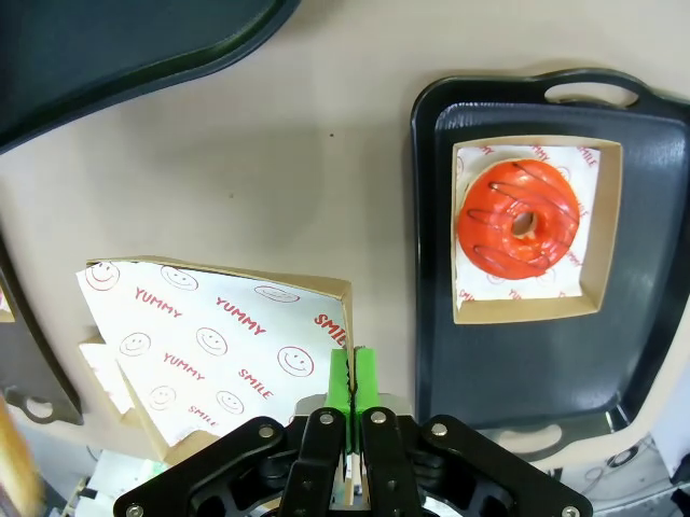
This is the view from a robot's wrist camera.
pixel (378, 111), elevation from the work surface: 0 cm
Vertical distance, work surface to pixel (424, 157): 2 cm
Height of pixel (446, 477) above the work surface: 23 cm
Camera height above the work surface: 29 cm
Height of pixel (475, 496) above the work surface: 24 cm
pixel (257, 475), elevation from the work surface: 24 cm
